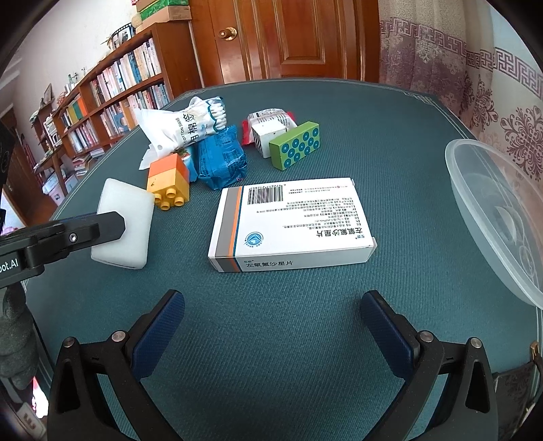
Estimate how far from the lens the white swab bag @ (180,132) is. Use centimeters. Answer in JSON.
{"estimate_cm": 18.7}
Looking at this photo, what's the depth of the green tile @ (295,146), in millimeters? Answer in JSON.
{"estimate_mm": 188}
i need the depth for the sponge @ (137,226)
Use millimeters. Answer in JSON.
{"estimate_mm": 127}
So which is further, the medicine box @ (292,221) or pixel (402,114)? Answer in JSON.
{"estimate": "pixel (402,114)"}
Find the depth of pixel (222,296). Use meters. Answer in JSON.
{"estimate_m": 0.127}
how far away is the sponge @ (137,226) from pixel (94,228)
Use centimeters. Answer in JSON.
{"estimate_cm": 3.7}
